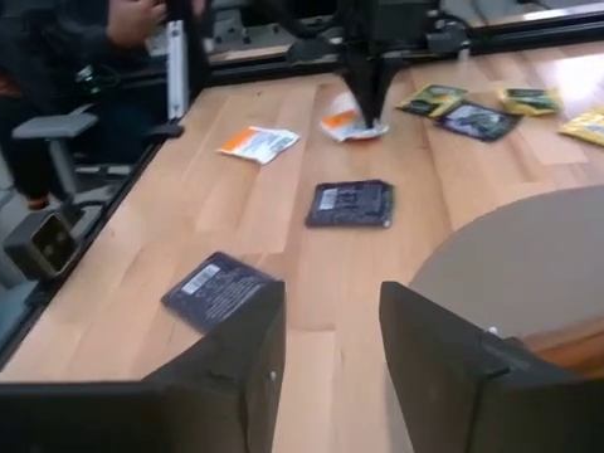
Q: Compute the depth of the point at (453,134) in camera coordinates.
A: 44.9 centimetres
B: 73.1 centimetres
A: A
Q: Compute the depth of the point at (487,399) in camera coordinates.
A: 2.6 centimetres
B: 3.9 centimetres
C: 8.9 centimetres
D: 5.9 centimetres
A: D
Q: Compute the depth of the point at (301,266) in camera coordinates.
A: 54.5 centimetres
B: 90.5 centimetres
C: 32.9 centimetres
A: C
